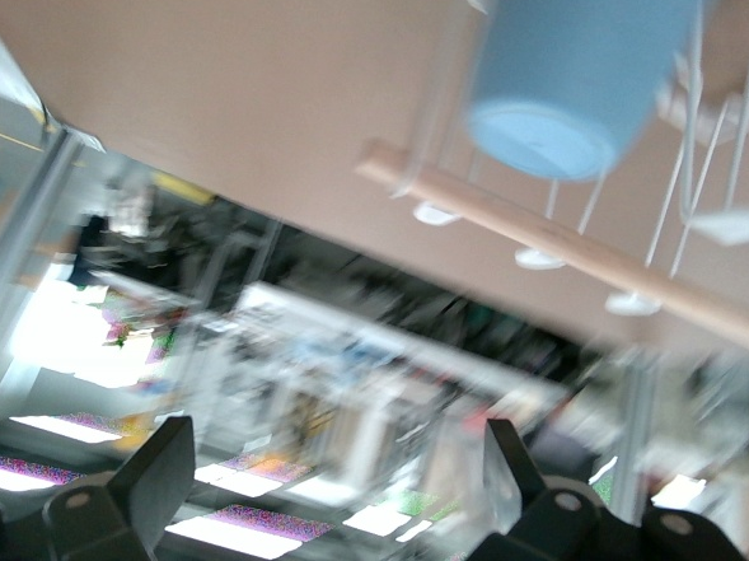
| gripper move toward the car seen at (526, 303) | no car visible |
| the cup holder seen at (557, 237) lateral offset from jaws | right: 9 cm |
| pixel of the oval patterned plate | not in view |
